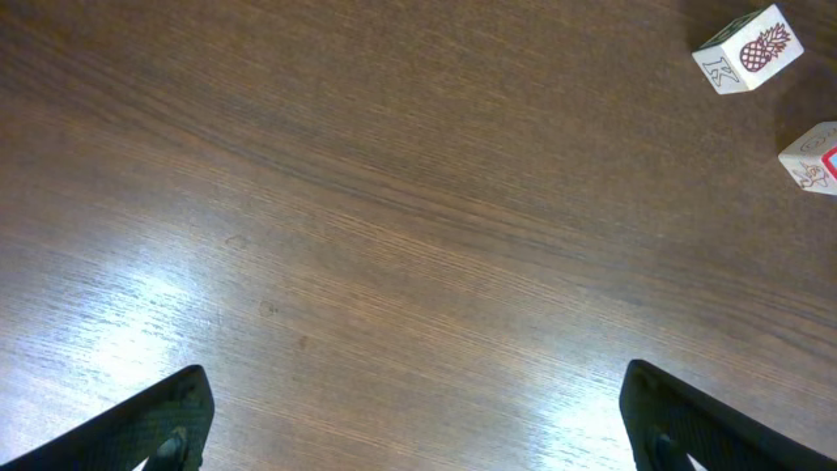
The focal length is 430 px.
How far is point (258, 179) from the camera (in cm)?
28.0
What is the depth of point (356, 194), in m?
0.278
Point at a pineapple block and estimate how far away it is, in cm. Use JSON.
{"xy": [748, 50], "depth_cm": 21.7}
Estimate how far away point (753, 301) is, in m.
0.279
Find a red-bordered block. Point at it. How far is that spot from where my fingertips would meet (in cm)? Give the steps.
Where the fingertips would meet: at (415, 386), depth ≈ 9.5 cm
Red-bordered block: at (814, 157), depth ≈ 23.2 cm
Ahead = object depth - fingertip depth = 23.2 - 9.5 = 13.7 cm
Right of the fingertips ≈ 21.9 cm
Down from the fingertips ≈ -7.7 cm
Straight-line distance = √(ahead² + right² + down²) = √(13.7² + 21.9² + (-7.7)²) = 27.0 cm
